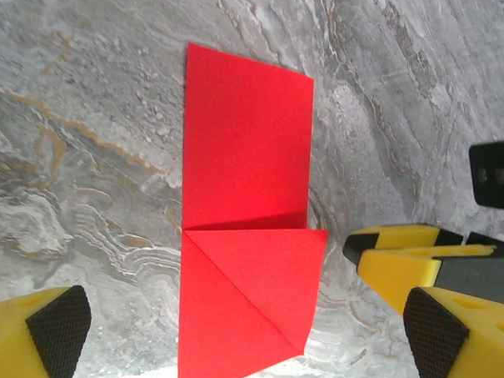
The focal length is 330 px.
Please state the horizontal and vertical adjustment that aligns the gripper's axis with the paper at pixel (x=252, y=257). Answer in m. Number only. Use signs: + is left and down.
(-0.004, 0.055)
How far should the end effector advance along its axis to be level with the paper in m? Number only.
0.091
